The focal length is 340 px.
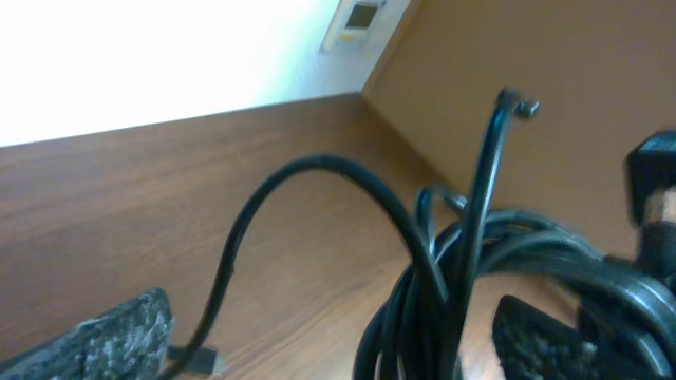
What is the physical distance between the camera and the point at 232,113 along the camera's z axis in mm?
678

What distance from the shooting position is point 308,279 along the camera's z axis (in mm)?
512

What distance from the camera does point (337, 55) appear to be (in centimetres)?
76.9

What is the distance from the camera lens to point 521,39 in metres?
0.683

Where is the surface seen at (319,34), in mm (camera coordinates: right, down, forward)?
(-38, -311, 678)

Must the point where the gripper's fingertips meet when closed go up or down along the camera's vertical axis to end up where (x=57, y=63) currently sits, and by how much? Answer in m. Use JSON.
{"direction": "up", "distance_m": 0.188}

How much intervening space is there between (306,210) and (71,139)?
1.197 feet

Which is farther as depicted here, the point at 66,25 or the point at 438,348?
the point at 66,25

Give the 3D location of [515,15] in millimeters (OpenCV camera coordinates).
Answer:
(353, -350, 677)

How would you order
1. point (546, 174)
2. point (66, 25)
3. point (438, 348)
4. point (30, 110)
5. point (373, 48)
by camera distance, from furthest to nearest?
point (373, 48), point (546, 174), point (30, 110), point (66, 25), point (438, 348)

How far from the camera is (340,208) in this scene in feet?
2.088

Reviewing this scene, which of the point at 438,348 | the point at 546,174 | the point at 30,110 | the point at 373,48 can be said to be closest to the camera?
the point at 438,348

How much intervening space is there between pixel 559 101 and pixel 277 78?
56.3cm

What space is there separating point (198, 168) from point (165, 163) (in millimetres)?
48

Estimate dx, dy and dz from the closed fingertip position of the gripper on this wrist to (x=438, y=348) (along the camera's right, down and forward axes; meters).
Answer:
(0.030, 0.013, 0.005)

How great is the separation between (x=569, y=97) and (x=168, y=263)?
0.752 m

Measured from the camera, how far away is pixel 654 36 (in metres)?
0.556

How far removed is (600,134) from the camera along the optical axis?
25.23 inches

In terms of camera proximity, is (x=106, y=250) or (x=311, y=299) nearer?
(x=106, y=250)

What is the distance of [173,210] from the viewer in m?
0.489

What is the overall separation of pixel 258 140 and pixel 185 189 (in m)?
0.184

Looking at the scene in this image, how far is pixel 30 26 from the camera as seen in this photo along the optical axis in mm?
369

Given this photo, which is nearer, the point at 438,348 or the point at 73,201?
the point at 438,348

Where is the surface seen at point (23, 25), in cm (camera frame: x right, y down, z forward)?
(-33.8, -17.7, 36.5)

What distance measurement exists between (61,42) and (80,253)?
0.250 m

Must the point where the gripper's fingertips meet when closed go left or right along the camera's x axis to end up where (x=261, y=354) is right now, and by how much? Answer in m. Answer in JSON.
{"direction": "left", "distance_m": 0.093}

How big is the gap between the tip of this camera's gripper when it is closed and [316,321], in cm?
40.7
